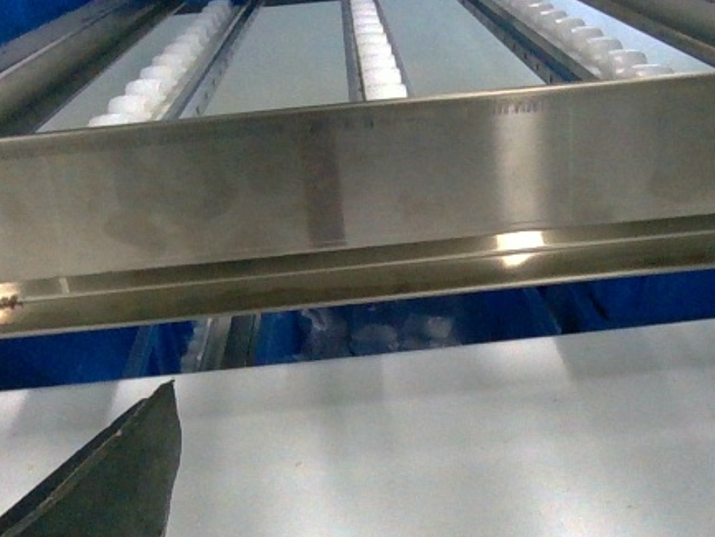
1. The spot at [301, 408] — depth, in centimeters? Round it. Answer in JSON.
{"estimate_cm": 37}
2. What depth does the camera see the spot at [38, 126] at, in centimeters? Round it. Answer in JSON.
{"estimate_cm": 44}
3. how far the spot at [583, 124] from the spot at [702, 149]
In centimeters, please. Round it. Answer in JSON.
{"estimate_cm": 6}
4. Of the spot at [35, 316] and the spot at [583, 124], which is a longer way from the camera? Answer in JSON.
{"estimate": "spot at [35, 316]"}
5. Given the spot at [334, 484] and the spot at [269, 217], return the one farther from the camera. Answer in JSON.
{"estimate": "spot at [334, 484]"}
